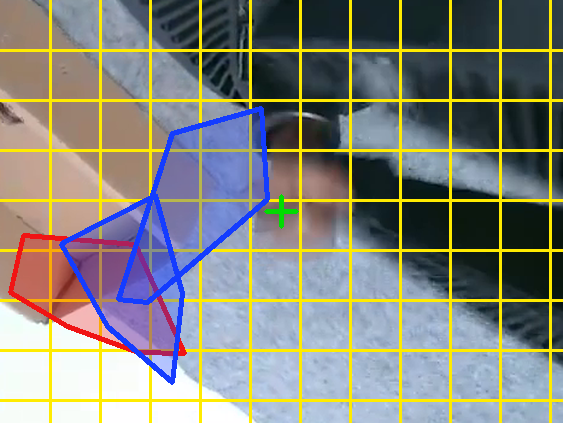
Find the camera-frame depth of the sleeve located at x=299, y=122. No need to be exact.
Roughly 11 centimetres
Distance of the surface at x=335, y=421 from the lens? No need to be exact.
Roughly 54 centimetres
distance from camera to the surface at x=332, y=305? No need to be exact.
Roughly 42 centimetres
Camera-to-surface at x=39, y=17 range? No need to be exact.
Roughly 31 centimetres
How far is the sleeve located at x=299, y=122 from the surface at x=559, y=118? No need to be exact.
Roughly 5 centimetres
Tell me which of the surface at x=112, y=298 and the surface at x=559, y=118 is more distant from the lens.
The surface at x=112, y=298
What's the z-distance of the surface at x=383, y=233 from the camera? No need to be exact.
Roughly 10 centimetres
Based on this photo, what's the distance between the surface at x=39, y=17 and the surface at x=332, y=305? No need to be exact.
Roughly 28 centimetres
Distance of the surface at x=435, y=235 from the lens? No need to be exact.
Roughly 10 centimetres
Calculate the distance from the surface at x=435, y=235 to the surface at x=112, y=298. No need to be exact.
Roughly 44 centimetres
